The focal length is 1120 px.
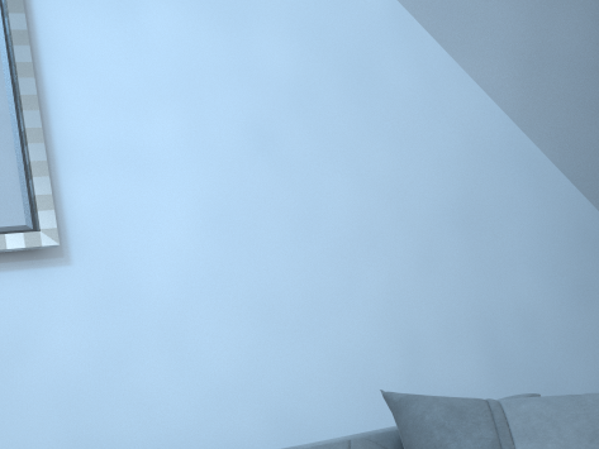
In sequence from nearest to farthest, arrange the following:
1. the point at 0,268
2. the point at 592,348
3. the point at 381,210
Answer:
the point at 0,268 < the point at 381,210 < the point at 592,348

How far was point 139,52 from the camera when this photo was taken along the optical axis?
2.52 m

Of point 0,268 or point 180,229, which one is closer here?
point 0,268

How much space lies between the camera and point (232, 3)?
2671mm

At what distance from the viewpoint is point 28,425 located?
2202mm

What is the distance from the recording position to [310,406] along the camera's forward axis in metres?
2.51

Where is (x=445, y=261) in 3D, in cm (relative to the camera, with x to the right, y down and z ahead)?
(36, 9, 278)

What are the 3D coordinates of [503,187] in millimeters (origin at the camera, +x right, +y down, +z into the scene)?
(526, -95, 2925)

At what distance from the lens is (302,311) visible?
8.38 feet

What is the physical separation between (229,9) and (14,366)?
100 centimetres

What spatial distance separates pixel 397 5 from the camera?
9.54ft

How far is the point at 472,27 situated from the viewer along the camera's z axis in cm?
283

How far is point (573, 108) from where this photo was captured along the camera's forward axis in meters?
2.84

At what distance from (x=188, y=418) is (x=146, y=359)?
6.0 inches

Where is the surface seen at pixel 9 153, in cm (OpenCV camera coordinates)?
(-59, -15, 228)

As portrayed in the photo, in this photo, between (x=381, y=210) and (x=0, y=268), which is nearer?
(x=0, y=268)

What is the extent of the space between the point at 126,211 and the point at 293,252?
16.1 inches

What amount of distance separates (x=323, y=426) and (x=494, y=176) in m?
0.84

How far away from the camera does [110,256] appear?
2.37 m

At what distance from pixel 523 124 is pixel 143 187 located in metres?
1.09

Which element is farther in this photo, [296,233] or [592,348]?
[592,348]

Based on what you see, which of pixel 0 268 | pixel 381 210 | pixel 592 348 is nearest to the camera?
pixel 0 268

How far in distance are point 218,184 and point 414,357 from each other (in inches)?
24.6
